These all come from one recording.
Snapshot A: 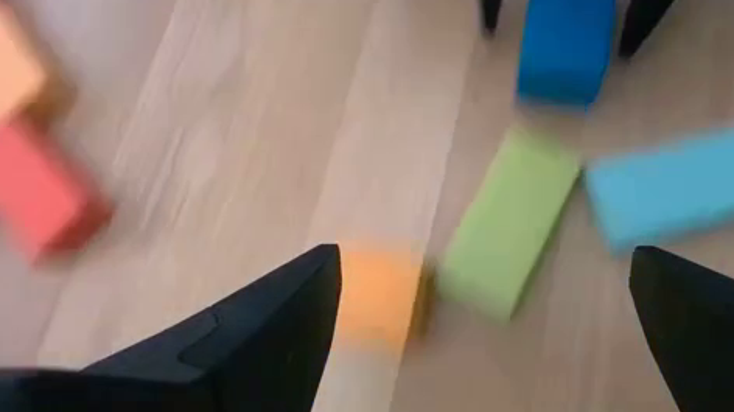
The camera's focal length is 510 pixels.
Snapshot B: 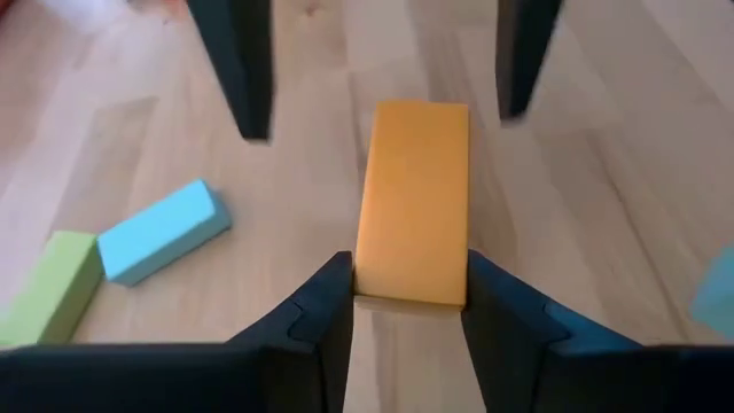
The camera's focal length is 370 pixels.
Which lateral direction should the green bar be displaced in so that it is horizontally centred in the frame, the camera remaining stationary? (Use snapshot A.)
Left.
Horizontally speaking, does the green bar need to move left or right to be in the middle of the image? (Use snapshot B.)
Right.
